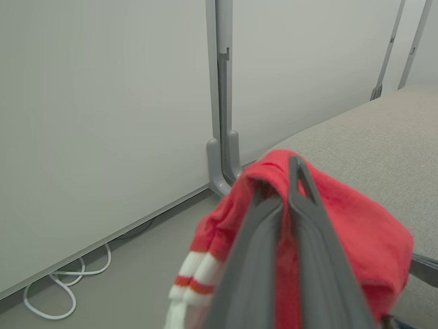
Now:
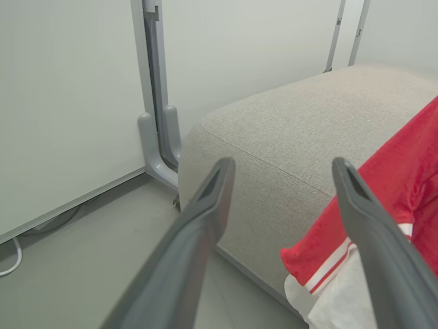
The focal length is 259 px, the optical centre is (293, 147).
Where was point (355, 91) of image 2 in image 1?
[408, 128]
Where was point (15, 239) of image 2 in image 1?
[106, 244]
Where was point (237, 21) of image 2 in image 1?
[295, 52]
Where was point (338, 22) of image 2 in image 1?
[392, 40]
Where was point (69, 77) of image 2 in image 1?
[157, 113]
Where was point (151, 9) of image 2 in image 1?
[223, 51]
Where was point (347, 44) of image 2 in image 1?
[400, 61]
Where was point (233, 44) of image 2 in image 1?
[290, 73]
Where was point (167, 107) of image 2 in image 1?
[230, 132]
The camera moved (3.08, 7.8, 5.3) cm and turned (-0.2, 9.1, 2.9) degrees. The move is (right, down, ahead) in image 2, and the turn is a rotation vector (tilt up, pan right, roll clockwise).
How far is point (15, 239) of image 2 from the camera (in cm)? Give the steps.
Match in image 1: (106, 244)
Lens distortion: too large to triangulate
Depth by eye ≈ 56.2 cm
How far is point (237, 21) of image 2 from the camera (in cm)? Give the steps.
Match in image 1: (295, 52)
Lens distortion: small
Corrected for the turn = (295, 52) rotated by (0.2, -9.1, -2.9) degrees = (249, 51)
Parallax in y = 51 - 21 = 30 px
Pixels from centre = 51 - 147 = -96 px
Depth = (focal length × move down - pixels from centre × move ahead) / parallax = (259 × 7.8 - (-96) × 5.3) / 30 = (2020.2 - (-508.8)) / 30 = 2529 / 30 = 84.3 cm
